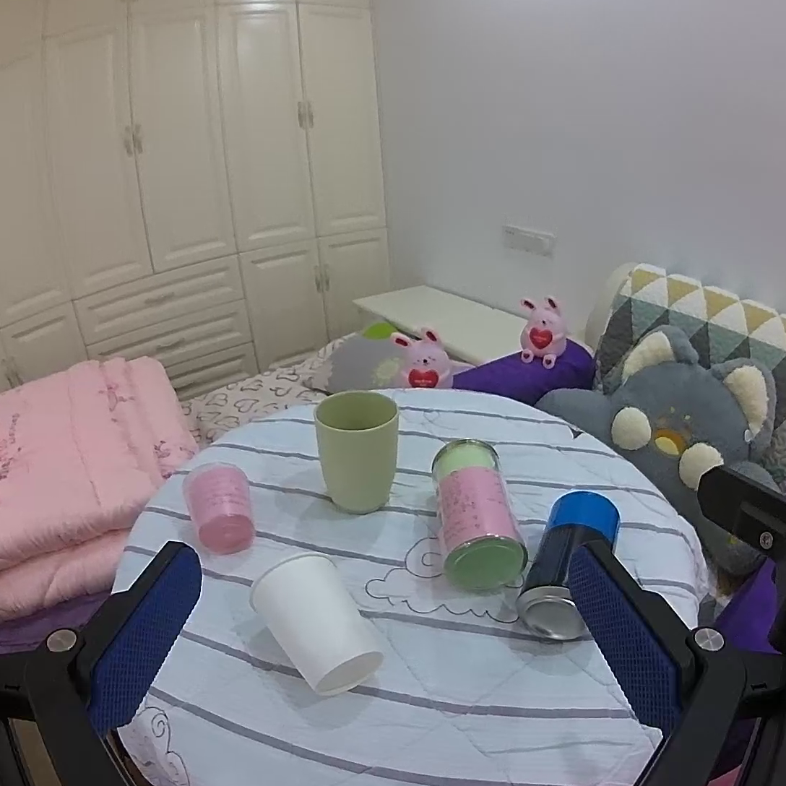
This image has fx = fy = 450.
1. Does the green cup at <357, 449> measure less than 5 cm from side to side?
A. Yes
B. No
B
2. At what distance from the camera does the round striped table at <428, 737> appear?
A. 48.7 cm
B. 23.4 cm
B
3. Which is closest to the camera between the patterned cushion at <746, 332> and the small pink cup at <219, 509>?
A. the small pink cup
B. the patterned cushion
A
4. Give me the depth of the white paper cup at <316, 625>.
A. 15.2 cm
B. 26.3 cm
B
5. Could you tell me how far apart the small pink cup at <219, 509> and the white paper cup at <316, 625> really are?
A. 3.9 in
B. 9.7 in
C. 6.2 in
C
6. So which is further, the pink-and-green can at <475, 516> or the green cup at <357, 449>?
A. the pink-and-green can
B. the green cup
B
